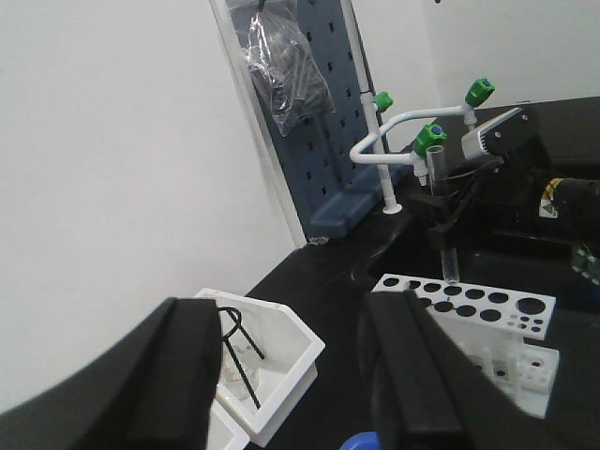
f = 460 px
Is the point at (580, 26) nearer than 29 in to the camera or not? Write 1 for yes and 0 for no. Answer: 0
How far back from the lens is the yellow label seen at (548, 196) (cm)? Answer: 44.7 cm
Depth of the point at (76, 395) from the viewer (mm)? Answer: 80 mm
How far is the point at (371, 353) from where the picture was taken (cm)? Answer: 10.5 cm
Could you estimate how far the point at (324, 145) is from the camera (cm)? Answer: 108.5 cm
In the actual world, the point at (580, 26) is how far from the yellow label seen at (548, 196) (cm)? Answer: 107.3 cm
